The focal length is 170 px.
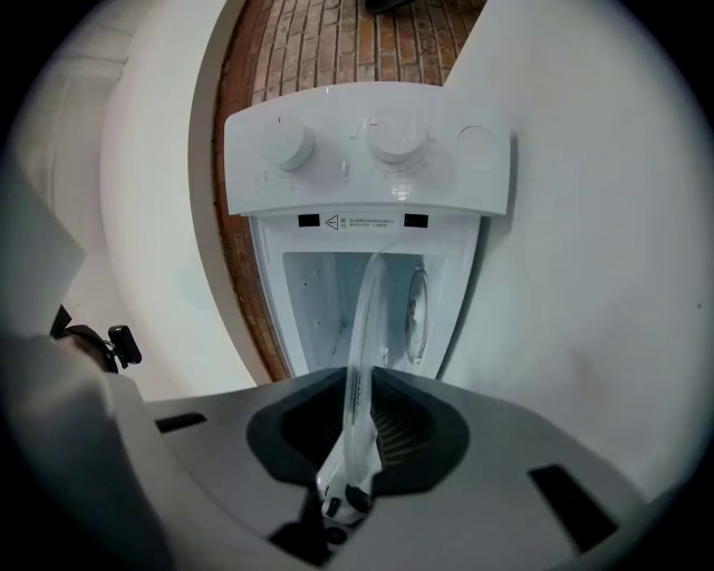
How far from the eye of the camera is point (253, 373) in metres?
0.691

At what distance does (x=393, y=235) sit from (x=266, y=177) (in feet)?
0.399

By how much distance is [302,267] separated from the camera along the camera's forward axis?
0.756 feet

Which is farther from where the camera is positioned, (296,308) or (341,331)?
(341,331)

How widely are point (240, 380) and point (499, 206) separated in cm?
112.9

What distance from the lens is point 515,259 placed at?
0.122m

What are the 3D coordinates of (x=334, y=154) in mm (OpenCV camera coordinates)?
(-17, -90, 101)

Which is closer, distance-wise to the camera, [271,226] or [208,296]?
[271,226]

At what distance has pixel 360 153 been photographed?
0.326 feet

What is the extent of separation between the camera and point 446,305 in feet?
0.632

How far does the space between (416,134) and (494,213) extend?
0.091m

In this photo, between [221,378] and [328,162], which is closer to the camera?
[328,162]

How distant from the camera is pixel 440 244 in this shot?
15.6 centimetres

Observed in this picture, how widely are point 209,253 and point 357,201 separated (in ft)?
2.030

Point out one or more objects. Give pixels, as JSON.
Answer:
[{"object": "plate", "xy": [362, 336]}]

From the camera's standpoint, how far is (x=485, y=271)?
0.167 meters

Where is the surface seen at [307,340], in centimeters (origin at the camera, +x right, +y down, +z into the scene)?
(-8.0, 9.0, 24.9)

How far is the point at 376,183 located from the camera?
11.0 centimetres
